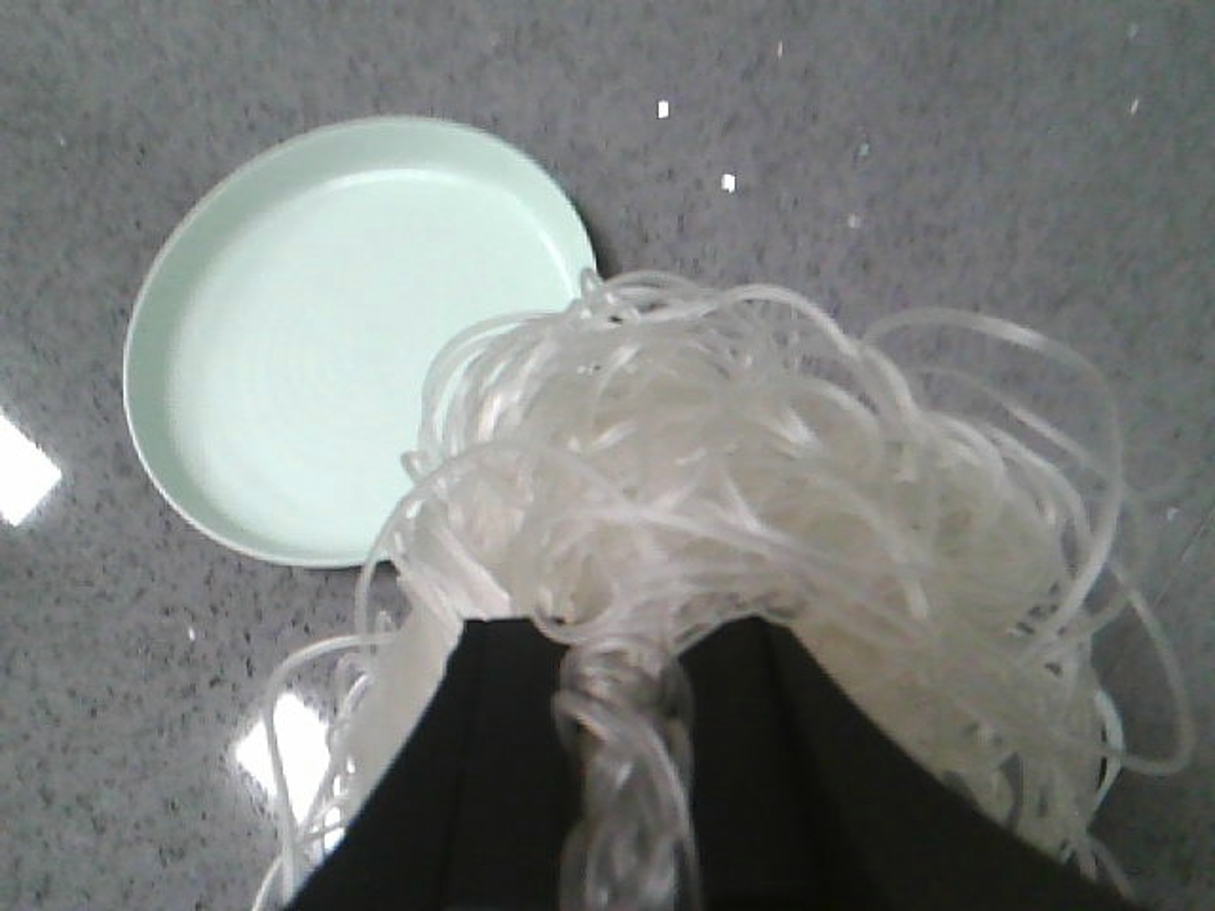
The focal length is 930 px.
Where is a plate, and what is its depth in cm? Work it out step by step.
Location: (300, 302)
Edges: (177, 509), (481, 132)
Size in the image = sqrt((481 - 177)**2 + (509 - 132)**2) = 484 px
Physical size ~ 18.8 cm
Distance = focal length * physical size / size in the image = 930 * 18.8 / 484 = 36.1 cm
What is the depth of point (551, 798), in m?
0.08
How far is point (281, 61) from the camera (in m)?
0.44
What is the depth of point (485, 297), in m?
0.37
